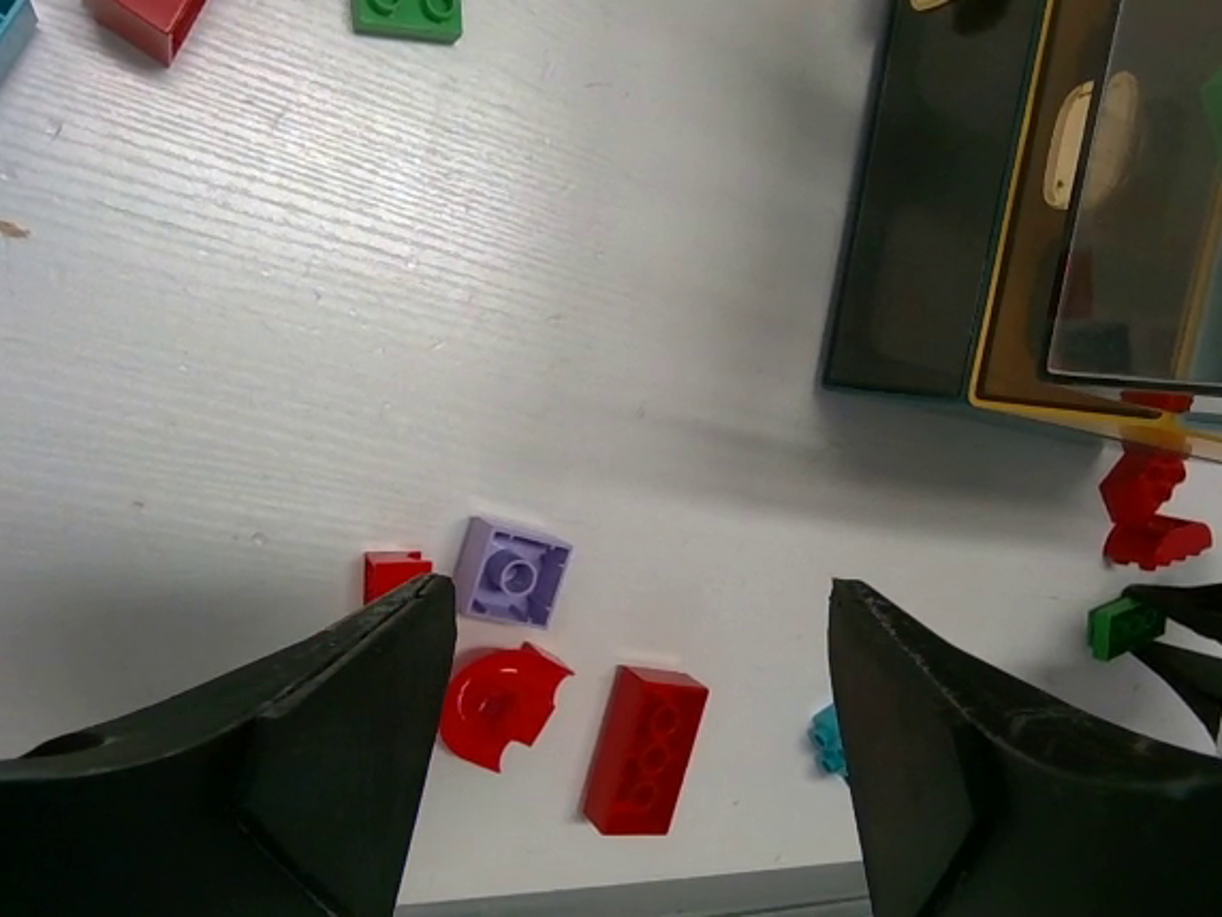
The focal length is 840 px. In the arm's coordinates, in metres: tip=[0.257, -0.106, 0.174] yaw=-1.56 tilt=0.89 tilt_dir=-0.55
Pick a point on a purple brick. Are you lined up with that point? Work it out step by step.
Purple brick: pixel (513, 573)
Going straight down, the gripper lands at: (391, 485)
Offset right in the picture ≈ 0.037 m
Offset up in the picture ≈ -0.032 m
Picture right, in the arm's axes = (cos(yaw), sin(yaw)) = (cos(-1.56), sin(-1.56)) = (0.011, -1.000)
Picture up, in the arm's axes = (-sin(yaw), cos(yaw)) = (1.000, 0.011)
Move = offset right * picture right + offset up * picture up = 0.037 * (0.011, -1.000) + (-0.032) * (1.000, 0.011) = (-0.032, -0.037) m
Goal = tip + move = (0.257, -0.106) + (-0.032, -0.037) = (0.225, -0.143) m
Distance to move = sqrt((-0.032)^2 + (-0.037)^2) = 0.049 m
Lined up (within 0.02 m)? 0.049 >= 0.02, so no
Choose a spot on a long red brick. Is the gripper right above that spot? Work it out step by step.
Long red brick: pixel (646, 747)
Going straight down, the gripper lands at: (391, 485)
Offset right in the picture ≈ 0.088 m
Offset up in the picture ≈ -0.109 m
Picture right, in the arm's axes = (cos(yaw), sin(yaw)) = (cos(-1.56), sin(-1.56)) = (0.011, -1.000)
Picture up, in the arm's axes = (-sin(yaw), cos(yaw)) = (1.000, 0.011)
Move = offset right * picture right + offset up * picture up = 0.088 * (0.011, -1.000) + (-0.109) * (1.000, 0.011) = (-0.108, -0.089) m
Goal = tip + move = (0.257, -0.106) + (-0.108, -0.089) = (0.149, -0.195) m
Distance to move = sqrt((-0.108)^2 + (-0.089)^2) = 0.140 m
Lined up (within 0.02 m)? 0.140 >= 0.02, so no
